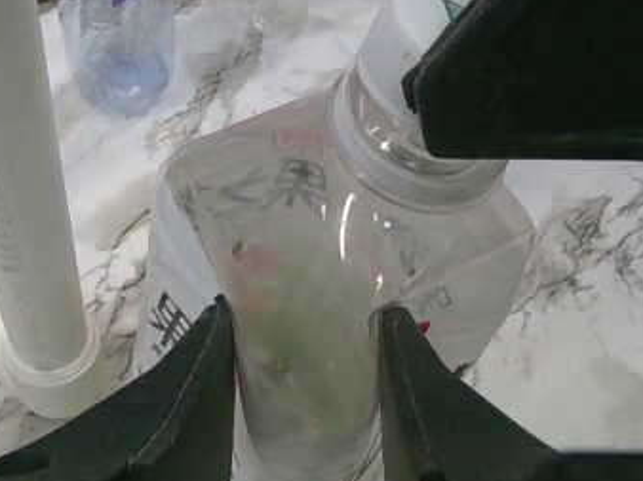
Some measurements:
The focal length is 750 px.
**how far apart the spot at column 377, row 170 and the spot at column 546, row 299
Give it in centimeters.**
Around 26.1 cm, point to point.

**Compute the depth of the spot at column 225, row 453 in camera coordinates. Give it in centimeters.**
That's 11.4 cm.

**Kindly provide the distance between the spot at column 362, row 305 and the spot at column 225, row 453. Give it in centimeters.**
Straight line: 3.7 cm.

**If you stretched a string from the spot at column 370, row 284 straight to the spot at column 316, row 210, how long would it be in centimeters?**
approx 1.7 cm

